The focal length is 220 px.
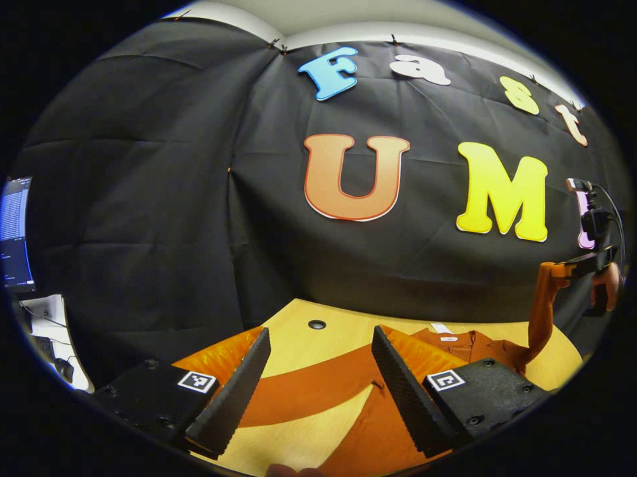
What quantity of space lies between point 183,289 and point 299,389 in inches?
19.98

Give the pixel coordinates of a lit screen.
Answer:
(12,232)

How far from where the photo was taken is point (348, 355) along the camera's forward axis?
1.382ft

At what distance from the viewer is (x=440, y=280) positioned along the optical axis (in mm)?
518

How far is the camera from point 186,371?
0.064 metres

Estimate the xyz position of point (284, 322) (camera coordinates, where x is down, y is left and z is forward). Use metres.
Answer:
(0.269, 0.098, 0.553)

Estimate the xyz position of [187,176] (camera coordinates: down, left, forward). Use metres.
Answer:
(-0.230, 0.425, 0.567)

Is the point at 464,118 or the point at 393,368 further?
the point at 464,118

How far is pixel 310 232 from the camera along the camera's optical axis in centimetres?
62.1

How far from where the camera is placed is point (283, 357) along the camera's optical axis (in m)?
0.401

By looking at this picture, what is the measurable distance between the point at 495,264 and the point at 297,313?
2.039 ft

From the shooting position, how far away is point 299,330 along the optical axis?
1.710ft

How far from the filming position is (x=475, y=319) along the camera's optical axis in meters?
0.508

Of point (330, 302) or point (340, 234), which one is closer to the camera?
point (340, 234)

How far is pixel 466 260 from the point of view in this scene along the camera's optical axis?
1.575ft

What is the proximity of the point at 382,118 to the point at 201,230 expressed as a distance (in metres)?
0.697

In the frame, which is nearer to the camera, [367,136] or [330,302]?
[367,136]

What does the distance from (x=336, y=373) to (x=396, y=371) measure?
14.43 inches
